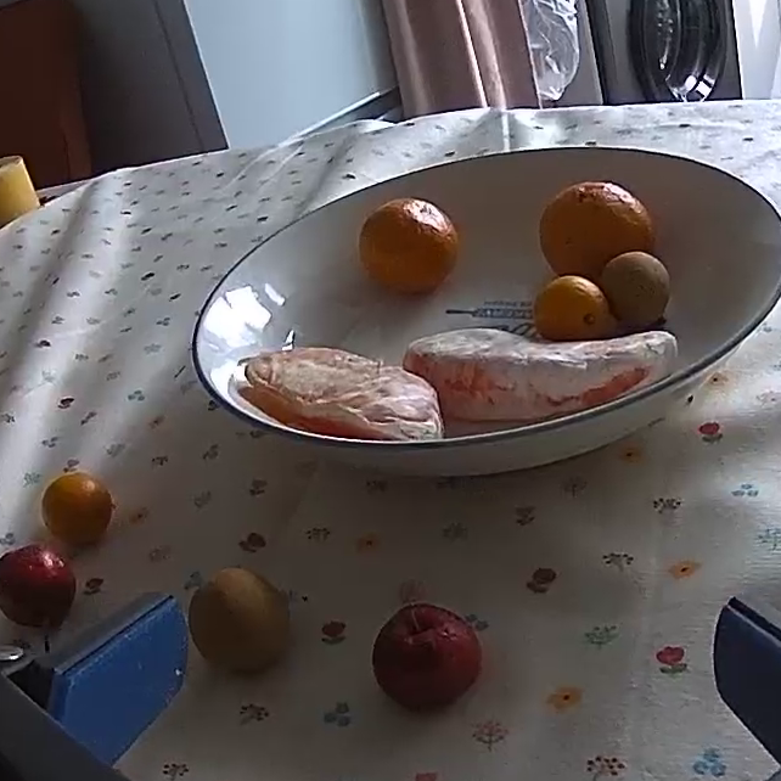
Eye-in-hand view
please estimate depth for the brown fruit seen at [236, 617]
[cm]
Along the camera's viewing axis, the brown fruit seen at [236, 617] is 21.9 centimeters out.
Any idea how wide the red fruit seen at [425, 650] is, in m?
Edge to edge, the red fruit seen at [425, 650] spans 0.024 meters.
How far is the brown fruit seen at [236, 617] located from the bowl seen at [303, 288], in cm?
The bowl seen at [303, 288] lies at a distance from the brown fruit seen at [236, 617] of about 17.3 centimeters.
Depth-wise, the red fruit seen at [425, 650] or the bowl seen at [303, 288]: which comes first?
Between the red fruit seen at [425, 650] and the bowl seen at [303, 288], the one more in the foreground is the red fruit.
